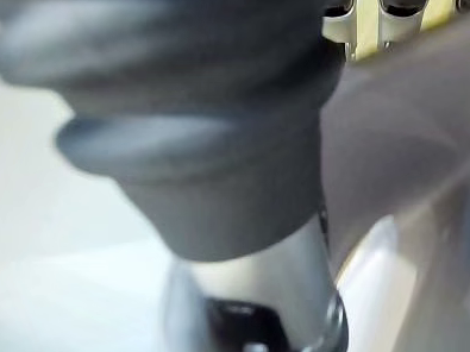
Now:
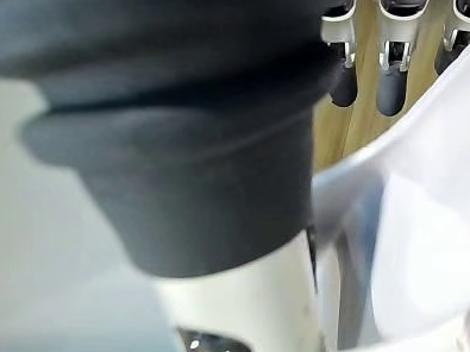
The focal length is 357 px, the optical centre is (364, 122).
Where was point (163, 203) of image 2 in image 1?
moved
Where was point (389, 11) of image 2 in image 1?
on the gripper
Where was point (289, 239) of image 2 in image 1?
on the gripper
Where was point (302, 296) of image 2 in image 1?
moved
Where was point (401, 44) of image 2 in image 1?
on the gripper
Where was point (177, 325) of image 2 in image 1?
on the gripper
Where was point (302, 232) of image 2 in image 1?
on the gripper
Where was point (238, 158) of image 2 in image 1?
on the gripper
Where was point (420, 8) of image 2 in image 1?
on the gripper
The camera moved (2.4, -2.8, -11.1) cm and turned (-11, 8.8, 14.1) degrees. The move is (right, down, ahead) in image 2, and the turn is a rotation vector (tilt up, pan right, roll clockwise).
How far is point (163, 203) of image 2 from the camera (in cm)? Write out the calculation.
Same point in image 1: it moved, so can't triangulate
Depth by eye ≈ 5.0 cm
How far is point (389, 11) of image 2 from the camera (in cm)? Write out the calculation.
Same point in image 1: it moves with the camera, so can't triangulate
Depth by eye ≈ 12.4 cm
